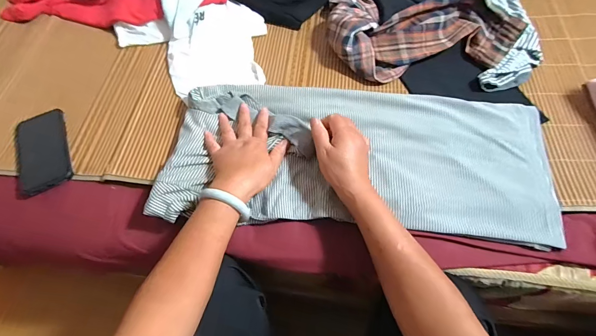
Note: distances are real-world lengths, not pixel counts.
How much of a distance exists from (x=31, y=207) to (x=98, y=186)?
11.8 centimetres

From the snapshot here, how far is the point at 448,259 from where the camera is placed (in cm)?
45.1

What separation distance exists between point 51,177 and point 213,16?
0.408m

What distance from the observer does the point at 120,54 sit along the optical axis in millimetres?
645

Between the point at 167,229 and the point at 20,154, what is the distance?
0.299 meters

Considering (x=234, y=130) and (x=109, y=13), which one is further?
(x=109, y=13)

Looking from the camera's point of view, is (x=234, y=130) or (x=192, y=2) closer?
(x=234, y=130)

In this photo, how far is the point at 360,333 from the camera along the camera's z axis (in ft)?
1.684

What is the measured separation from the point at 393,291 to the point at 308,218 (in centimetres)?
15.2

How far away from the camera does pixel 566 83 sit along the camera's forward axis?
0.578 m

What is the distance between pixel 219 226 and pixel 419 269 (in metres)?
0.247

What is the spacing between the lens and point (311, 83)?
0.598 metres

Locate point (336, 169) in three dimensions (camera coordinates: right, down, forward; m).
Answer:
(0.053, 0.002, 0.438)

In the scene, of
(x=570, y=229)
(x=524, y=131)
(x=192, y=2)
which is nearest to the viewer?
(x=570, y=229)

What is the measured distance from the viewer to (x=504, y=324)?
0.626m

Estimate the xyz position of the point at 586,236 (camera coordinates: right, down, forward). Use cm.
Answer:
(39.6, 9.4, 44.0)

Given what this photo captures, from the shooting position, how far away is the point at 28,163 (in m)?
0.528

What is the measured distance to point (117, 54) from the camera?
25.40 inches

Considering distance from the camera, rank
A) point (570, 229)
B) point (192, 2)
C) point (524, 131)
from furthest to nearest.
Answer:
1. point (192, 2)
2. point (524, 131)
3. point (570, 229)

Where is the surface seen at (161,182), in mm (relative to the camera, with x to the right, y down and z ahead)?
(-202, 21, 474)

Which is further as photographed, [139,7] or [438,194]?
[139,7]

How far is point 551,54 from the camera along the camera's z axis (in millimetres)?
616

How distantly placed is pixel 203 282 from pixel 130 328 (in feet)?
0.282
